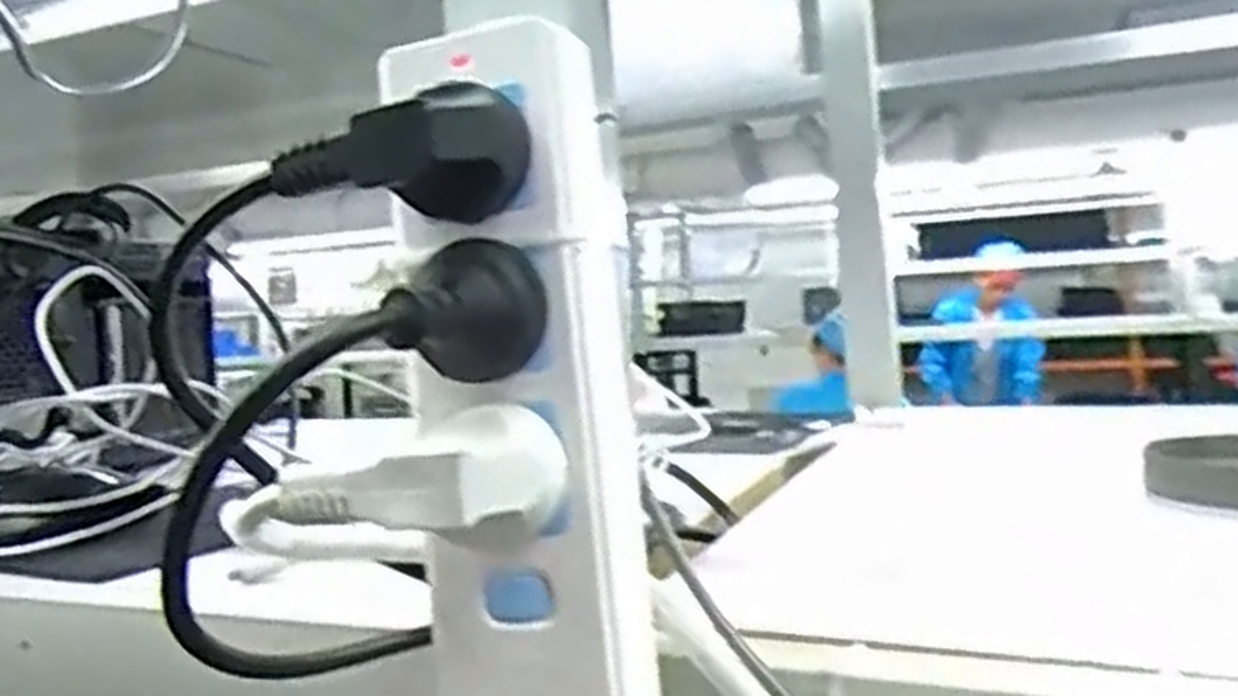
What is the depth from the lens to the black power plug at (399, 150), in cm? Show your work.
Edge pixels: (277, 157), (518, 193)
Real size parallel to the image plane ≈ 6.4 cm
Size in the image = √((518 − 277)² + (193 − 157)²) = 244 px
Focal length ≈ 1110 px
Depth = focal length × real size ÷ size in the image = 1110 × 6.4 ÷ 244 = 29.1 cm
